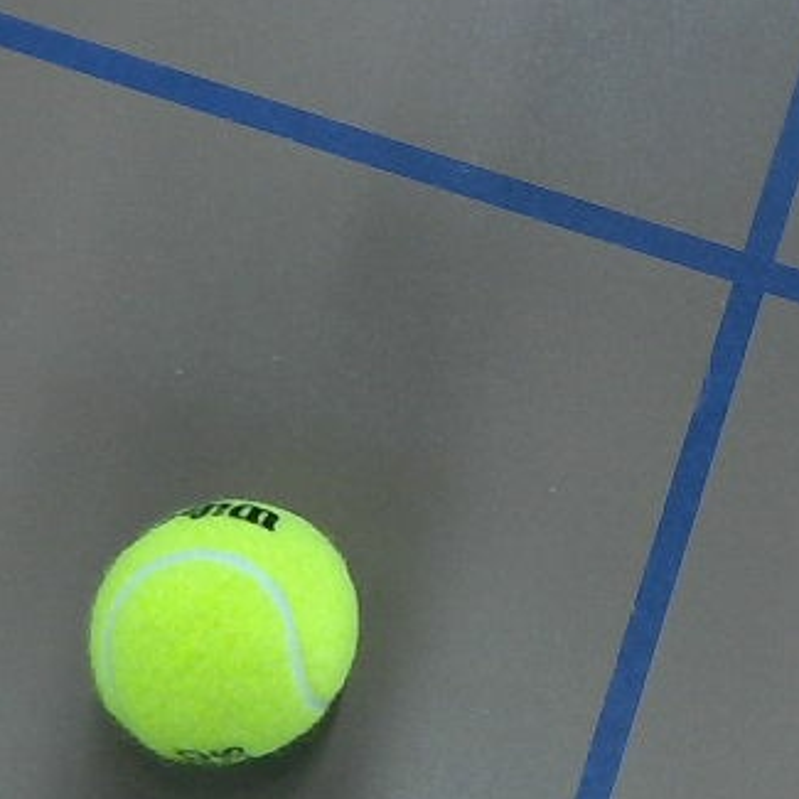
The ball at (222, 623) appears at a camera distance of 27.9cm.
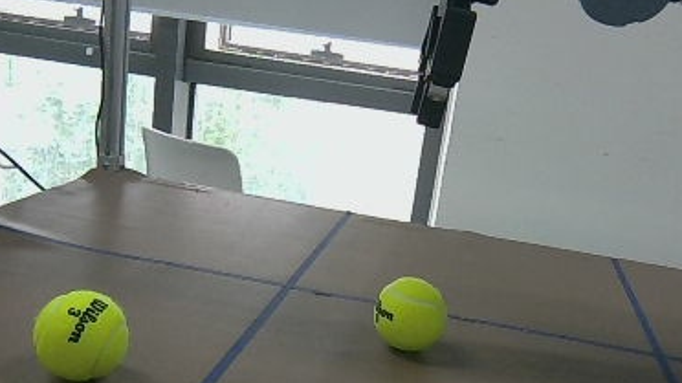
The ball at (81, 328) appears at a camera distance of 62.2cm.
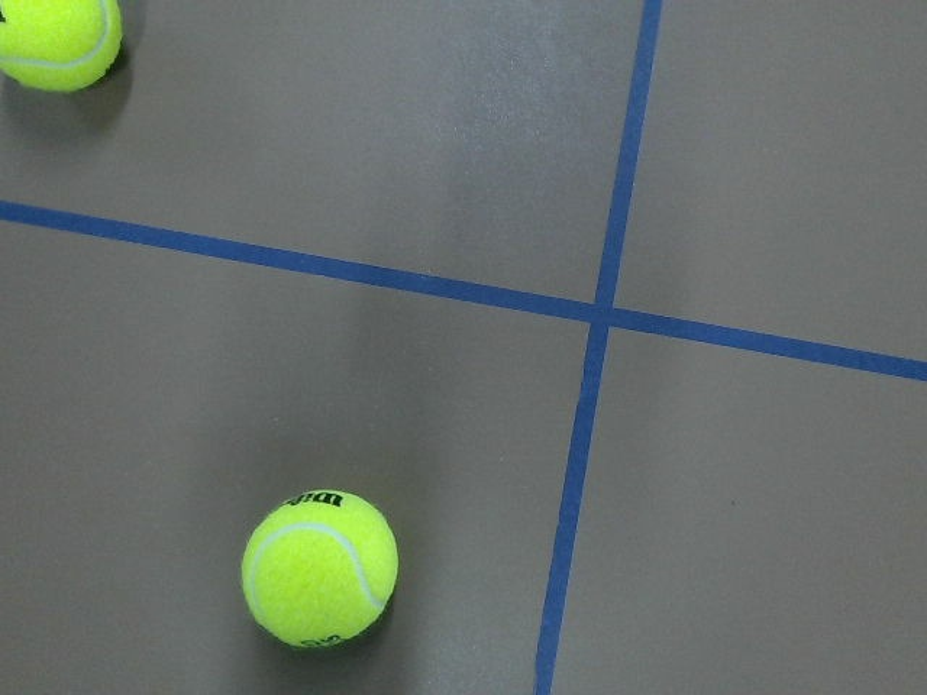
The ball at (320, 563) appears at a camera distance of 28.1cm.
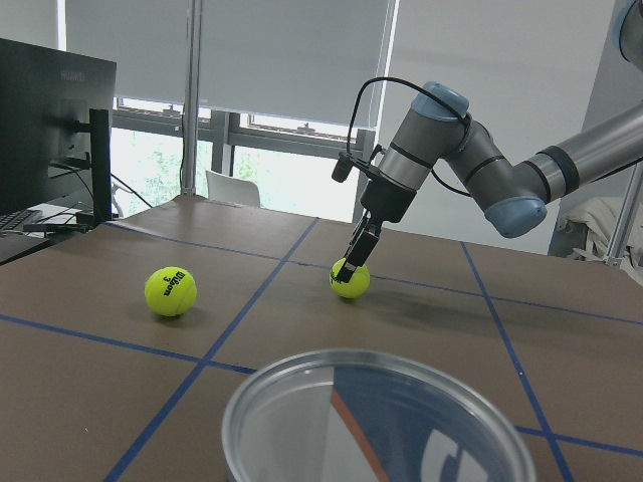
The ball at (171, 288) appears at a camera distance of 62.5cm.
